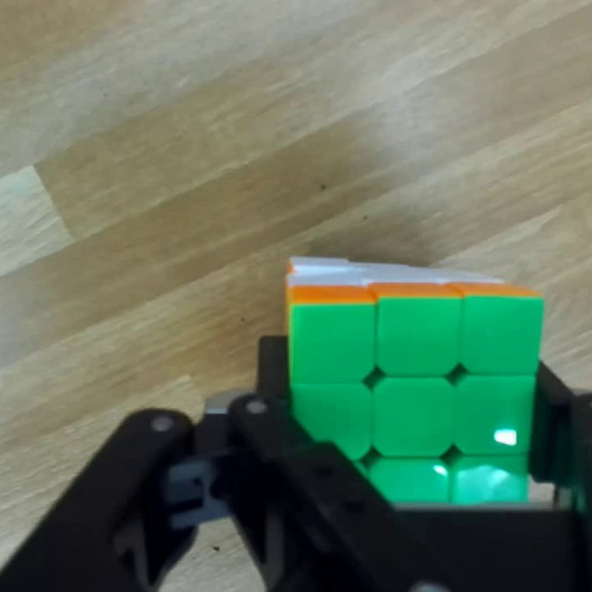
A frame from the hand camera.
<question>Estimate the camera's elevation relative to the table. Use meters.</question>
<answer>0.20 metres</answer>
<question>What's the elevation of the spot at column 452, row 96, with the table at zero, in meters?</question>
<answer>0.00 metres</answer>
